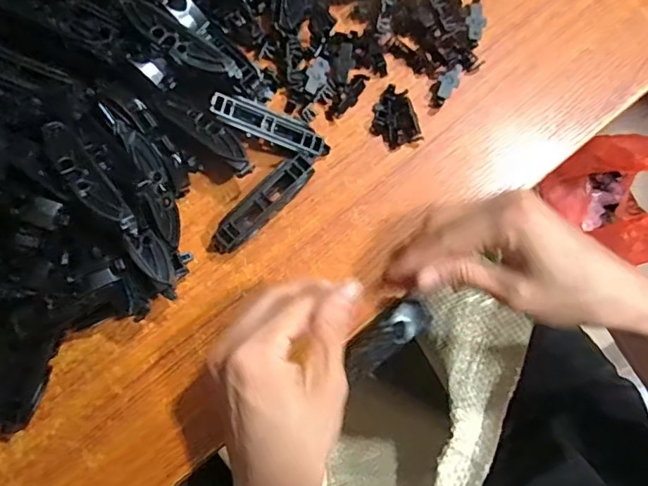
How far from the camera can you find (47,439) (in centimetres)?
31.9

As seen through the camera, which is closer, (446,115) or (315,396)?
(315,396)

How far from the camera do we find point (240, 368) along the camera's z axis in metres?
0.244

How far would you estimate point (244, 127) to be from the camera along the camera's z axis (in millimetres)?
331

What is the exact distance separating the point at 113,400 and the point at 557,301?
26.0 centimetres

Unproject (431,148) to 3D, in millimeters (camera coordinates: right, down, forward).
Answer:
(71, -62, 352)

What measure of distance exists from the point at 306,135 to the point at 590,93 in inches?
7.62

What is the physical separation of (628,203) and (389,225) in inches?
27.24

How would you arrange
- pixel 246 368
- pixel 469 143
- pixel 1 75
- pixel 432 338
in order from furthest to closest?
pixel 432 338 → pixel 469 143 → pixel 1 75 → pixel 246 368

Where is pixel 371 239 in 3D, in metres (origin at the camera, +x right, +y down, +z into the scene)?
(0.030, -0.002, 0.341)

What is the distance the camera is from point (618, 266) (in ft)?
0.881

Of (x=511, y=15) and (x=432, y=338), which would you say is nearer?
(x=511, y=15)

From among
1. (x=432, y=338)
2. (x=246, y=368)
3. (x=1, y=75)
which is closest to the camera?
(x=246, y=368)

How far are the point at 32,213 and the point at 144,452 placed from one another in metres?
0.154

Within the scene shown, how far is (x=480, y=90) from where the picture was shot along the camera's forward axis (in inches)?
14.13

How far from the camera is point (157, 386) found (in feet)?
1.057

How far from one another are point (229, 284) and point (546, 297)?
0.185m

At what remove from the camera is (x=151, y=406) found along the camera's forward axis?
32.0cm

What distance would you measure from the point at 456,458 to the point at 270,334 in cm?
19.7

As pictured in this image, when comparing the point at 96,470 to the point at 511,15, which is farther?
the point at 511,15

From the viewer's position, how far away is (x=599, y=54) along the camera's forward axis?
0.364 metres

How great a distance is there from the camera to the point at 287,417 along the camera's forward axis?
9.57 inches

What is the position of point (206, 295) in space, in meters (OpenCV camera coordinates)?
(-0.074, 0.033, 0.335)
